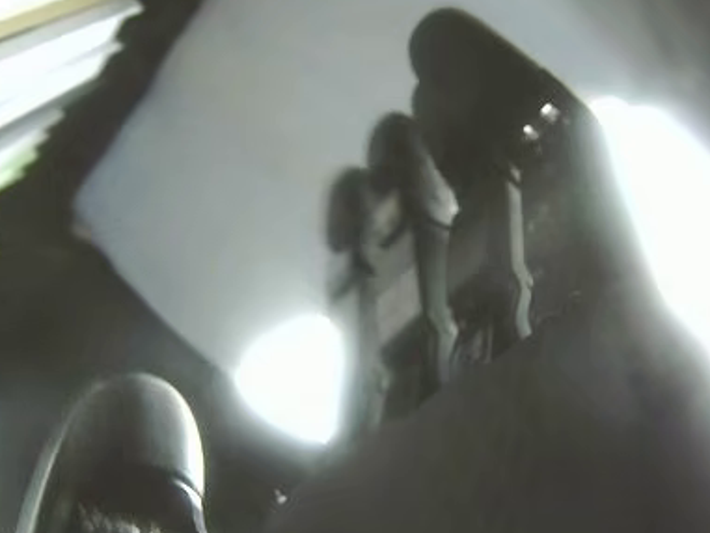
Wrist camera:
how far away is the spot at (103, 295) from the camera in this shot
Round it.
67cm
I'm checking: the spot at (623, 68) further than 80cm from the camera?
no
Can you measure the spot at (589, 25) to the spot at (103, 295)? Round it.
55cm
Are the camera and the spot at (651, 28) separated by more than 20cm?
yes
Can you tell how much farther the camera is from the spot at (235, 198) than from the spot at (584, 6)? Round it.
18cm
Find the depth of the spot at (589, 25). Round it.
30cm
Please compute the straight-line distance between the spot at (138, 232) and the spot at (623, 68). Round it.
43cm
How far is the spot at (651, 28) to the spot at (235, 198)? Round it.
31cm
